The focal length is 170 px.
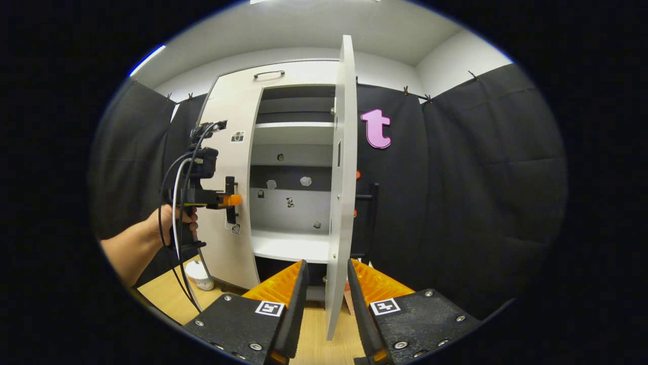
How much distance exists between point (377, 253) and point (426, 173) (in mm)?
365

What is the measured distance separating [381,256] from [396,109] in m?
0.604

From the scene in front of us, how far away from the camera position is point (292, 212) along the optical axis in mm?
515

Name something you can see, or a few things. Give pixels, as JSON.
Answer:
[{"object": "shoe cabinet", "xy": [291, 167]}]

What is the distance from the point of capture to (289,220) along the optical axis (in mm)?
516

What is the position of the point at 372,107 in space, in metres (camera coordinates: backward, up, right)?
(-0.480, 0.307, 0.164)

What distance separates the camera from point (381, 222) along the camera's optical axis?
50.4cm

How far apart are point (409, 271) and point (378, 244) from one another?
0.216 meters

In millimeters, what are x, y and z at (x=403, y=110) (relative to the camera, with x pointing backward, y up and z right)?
(-481, 316, 288)

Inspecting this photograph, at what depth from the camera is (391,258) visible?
501mm

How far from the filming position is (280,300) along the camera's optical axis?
0.199ft

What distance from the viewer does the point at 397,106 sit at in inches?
18.89

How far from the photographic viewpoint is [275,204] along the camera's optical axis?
515mm

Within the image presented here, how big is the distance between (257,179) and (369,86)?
546mm

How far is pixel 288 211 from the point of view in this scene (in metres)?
0.516
